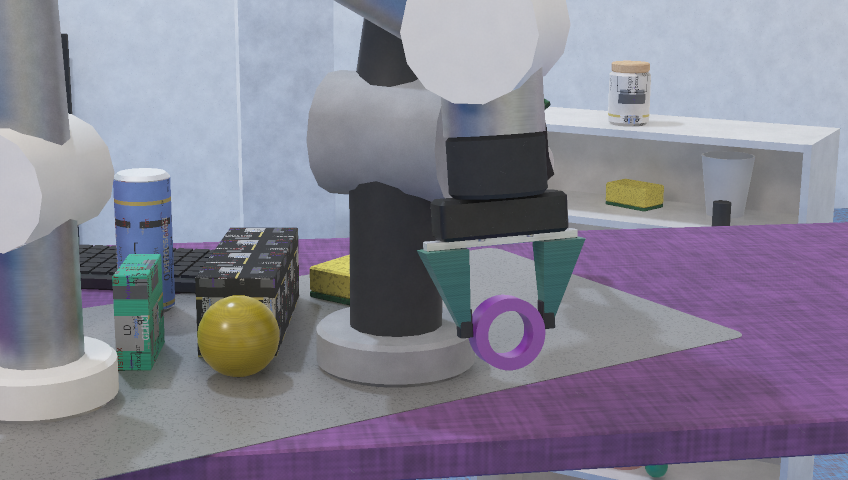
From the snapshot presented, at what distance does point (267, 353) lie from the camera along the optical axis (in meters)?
1.057

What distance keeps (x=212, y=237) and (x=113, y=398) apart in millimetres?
3656

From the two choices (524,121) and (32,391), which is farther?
(32,391)

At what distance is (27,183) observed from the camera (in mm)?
928

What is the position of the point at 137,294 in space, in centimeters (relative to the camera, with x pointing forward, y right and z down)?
(107.5, -23.5, 4.5)

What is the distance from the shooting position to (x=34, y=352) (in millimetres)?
981

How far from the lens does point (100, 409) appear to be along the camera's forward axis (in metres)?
1.002

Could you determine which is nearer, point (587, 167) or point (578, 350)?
point (578, 350)

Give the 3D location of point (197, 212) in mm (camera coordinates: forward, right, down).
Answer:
(4609, -796, -97)

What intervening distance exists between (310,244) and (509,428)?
0.612 metres

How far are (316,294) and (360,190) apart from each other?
0.903 feet

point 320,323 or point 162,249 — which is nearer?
point 320,323

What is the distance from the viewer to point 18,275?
96.6cm

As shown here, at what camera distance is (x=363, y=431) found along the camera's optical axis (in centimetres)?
96.3

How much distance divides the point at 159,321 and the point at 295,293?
0.578 ft

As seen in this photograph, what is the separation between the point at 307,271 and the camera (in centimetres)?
141.3

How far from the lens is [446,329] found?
3.575ft

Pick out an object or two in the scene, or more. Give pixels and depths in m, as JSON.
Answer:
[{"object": "box", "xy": [138, 311], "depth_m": 1.078}]
